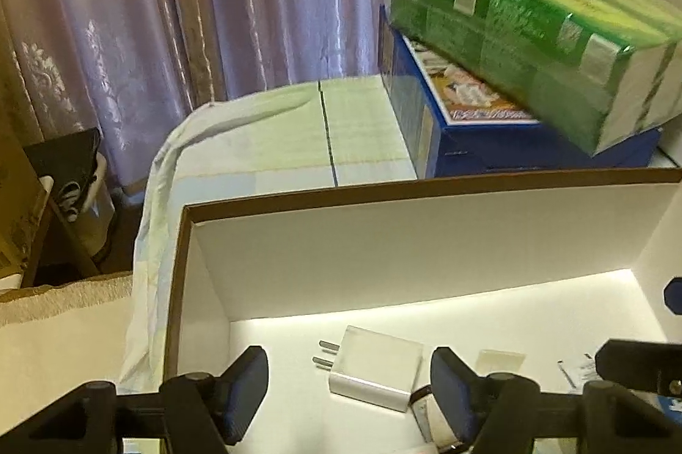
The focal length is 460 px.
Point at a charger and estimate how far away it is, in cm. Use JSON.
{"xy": [373, 368], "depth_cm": 27.0}
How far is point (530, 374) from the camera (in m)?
0.290
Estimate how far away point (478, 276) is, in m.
0.315
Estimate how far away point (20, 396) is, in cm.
54.4
